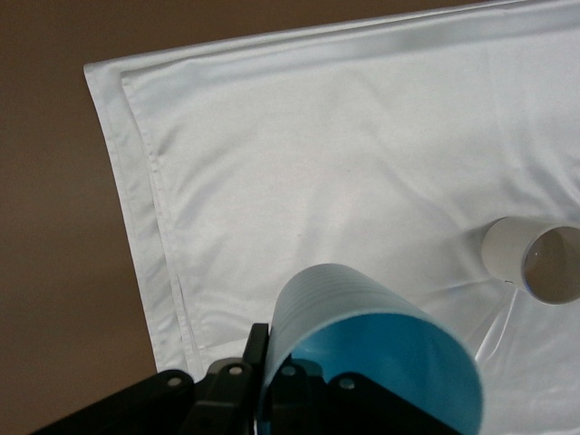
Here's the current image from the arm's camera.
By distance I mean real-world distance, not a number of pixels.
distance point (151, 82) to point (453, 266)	44.5 centimetres
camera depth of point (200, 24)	40.9 centimetres
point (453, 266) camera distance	46.9 centimetres
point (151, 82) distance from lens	40.9 centimetres
